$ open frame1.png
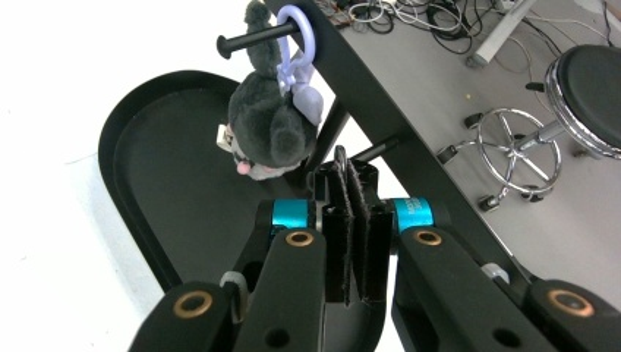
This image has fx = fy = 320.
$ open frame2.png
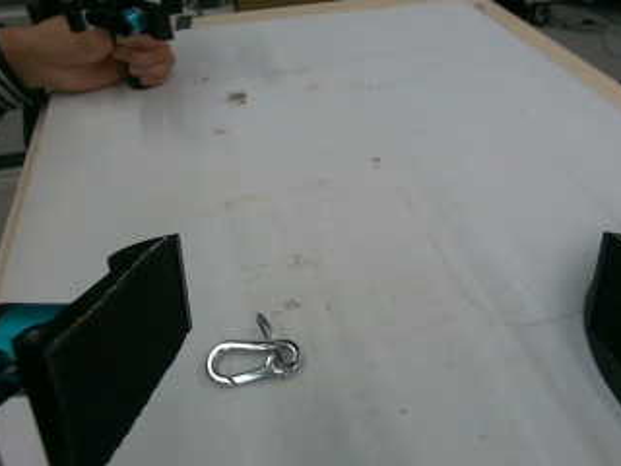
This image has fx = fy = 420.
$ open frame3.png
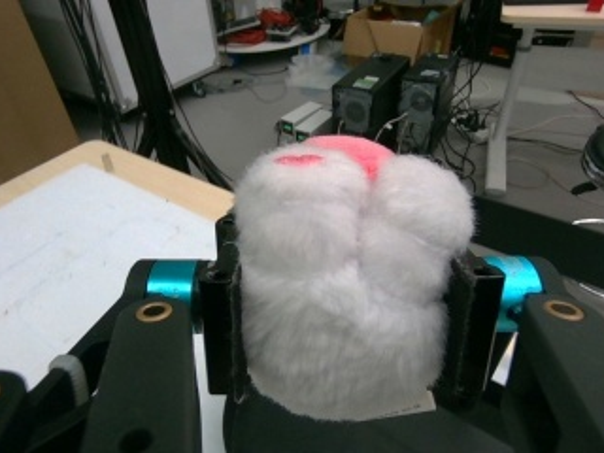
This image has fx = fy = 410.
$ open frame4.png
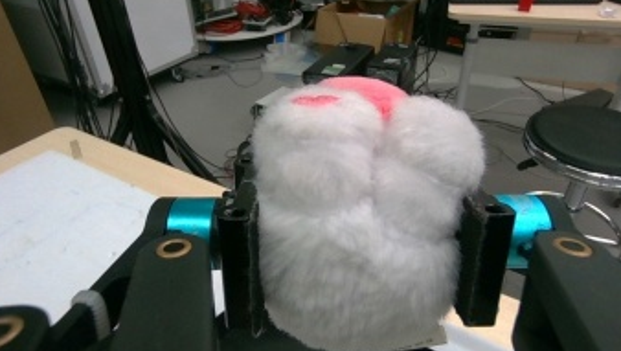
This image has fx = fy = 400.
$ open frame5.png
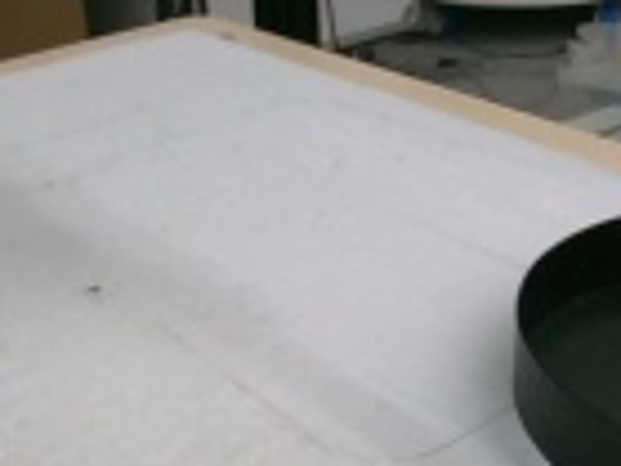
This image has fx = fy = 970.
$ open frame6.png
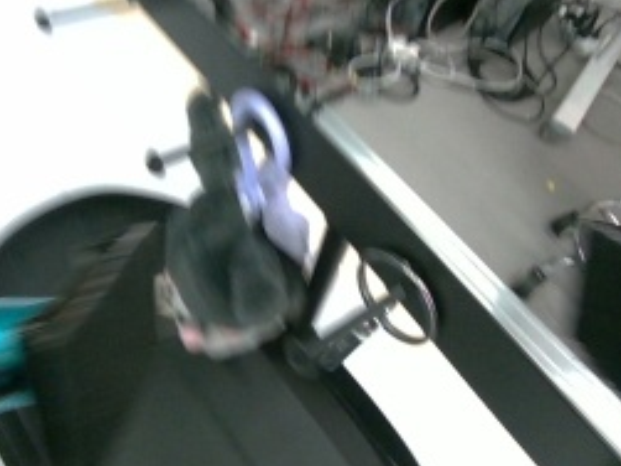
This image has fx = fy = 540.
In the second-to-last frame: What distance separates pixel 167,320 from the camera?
It's roughly 372 mm from the lens.
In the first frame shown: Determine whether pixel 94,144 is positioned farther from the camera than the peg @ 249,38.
Yes
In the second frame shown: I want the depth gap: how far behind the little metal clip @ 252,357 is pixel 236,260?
It's 45 mm deeper.
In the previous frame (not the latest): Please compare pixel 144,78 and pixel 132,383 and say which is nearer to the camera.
I'd say pixel 132,383.
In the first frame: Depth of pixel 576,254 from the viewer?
It's about 1160 mm away.
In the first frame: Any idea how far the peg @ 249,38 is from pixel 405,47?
roughly 1362 mm
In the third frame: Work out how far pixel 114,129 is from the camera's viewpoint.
Estimated at 1369 mm.
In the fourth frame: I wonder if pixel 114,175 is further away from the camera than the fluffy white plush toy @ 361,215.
Yes
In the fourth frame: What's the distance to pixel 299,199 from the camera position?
Estimated at 80 mm.
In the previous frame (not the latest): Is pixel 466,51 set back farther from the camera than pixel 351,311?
Yes
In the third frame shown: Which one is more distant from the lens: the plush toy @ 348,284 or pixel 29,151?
Pixel 29,151 is more distant.
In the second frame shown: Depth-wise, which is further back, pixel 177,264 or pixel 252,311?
The more distant is pixel 252,311.
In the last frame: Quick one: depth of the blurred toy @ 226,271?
The camera is 199 mm from the blurred toy @ 226,271.
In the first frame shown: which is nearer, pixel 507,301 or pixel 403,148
Should be pixel 507,301.
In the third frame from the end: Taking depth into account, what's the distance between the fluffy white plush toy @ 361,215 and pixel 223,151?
roughly 1795 mm
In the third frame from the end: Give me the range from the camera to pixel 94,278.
Looks like 406 mm.
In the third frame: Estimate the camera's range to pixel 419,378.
The camera is 83 mm from pixel 419,378.
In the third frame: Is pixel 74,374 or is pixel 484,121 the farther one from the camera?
It would be pixel 484,121.
